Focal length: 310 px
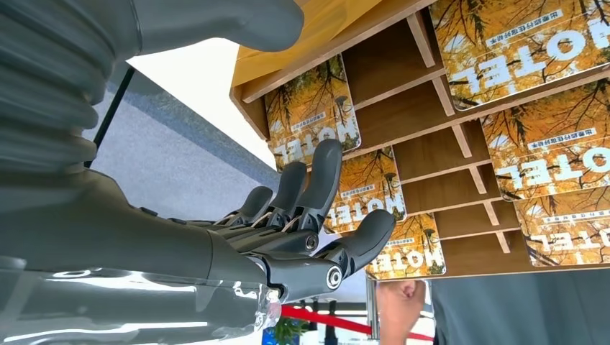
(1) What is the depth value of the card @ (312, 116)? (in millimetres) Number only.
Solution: 160
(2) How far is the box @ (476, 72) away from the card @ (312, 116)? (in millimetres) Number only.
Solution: 75
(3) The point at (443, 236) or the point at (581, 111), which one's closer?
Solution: point at (581, 111)
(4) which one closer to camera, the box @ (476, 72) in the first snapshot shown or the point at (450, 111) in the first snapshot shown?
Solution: box @ (476, 72) in the first snapshot shown
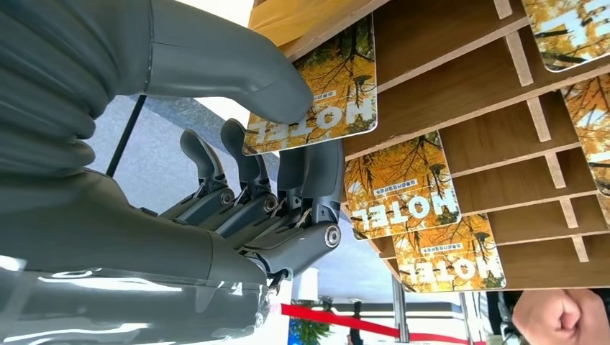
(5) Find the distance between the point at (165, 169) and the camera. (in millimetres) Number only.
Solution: 1605
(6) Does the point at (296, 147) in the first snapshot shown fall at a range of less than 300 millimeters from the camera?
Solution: Yep.
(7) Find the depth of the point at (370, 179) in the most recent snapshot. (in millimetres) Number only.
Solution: 159
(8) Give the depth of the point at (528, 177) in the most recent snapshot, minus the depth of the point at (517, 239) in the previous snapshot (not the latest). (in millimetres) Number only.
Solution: -50
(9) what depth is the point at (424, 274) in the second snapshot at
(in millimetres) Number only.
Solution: 174
